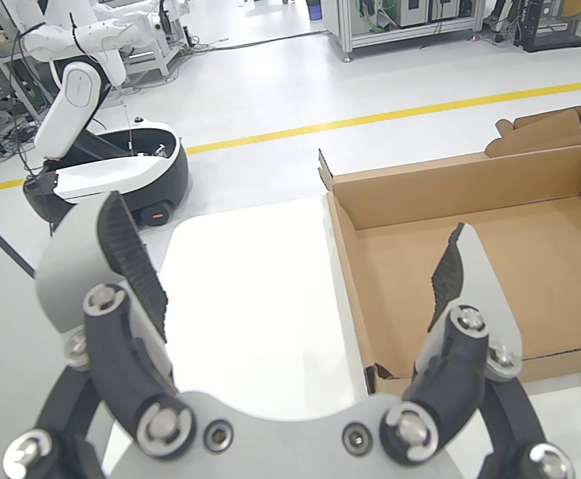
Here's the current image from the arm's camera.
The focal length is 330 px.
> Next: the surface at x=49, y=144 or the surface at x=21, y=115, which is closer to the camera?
surface at x=49, y=144
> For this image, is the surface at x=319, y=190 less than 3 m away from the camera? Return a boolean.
true
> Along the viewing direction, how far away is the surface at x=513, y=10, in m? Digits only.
2.42
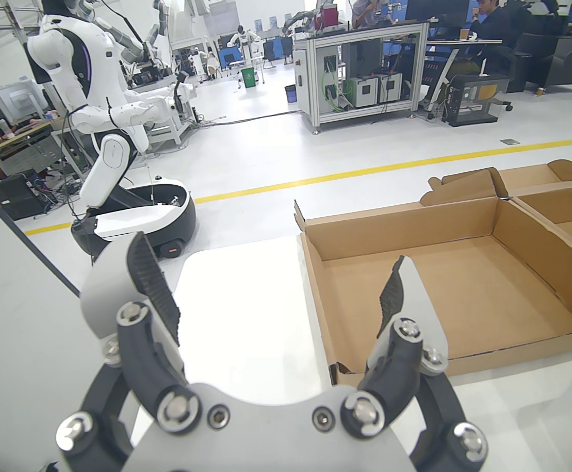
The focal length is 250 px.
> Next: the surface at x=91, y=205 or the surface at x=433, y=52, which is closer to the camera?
surface at x=91, y=205
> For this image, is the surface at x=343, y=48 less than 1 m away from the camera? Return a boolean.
false
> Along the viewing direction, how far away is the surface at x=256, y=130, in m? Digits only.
3.42
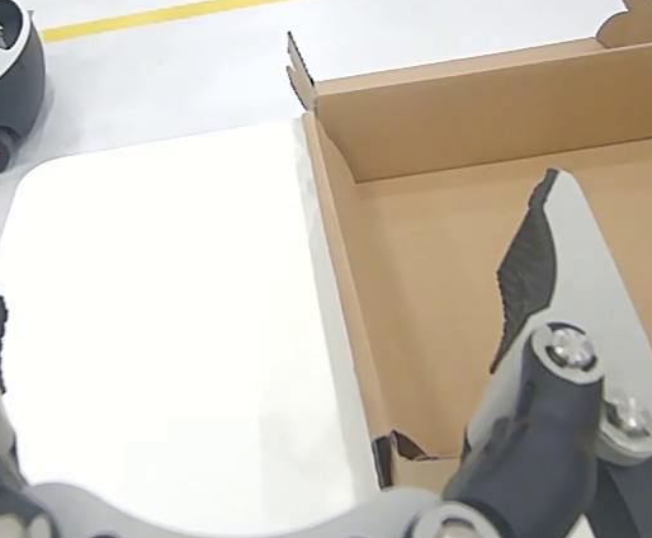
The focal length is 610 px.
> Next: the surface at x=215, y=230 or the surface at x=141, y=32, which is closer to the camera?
surface at x=215, y=230
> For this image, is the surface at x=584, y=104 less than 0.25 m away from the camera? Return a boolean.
false
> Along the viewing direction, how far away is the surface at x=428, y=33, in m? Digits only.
1.75
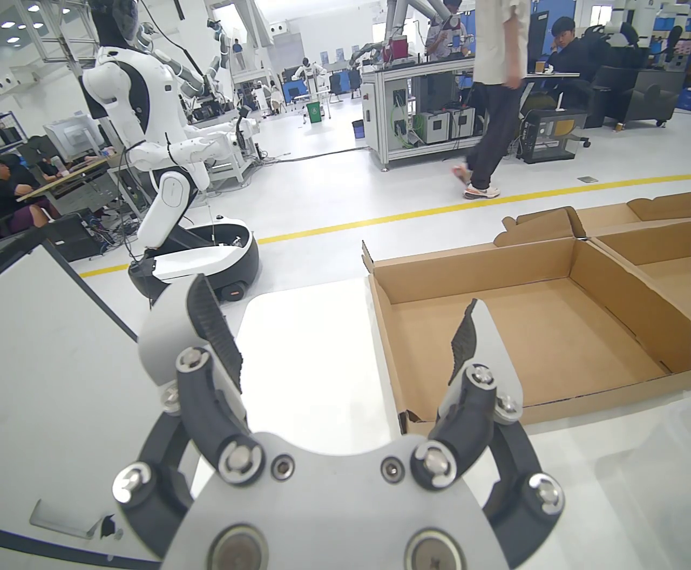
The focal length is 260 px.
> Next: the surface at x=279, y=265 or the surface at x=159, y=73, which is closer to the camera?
surface at x=159, y=73
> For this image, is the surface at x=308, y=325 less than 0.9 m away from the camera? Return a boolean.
true
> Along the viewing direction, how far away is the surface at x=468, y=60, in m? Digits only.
2.31
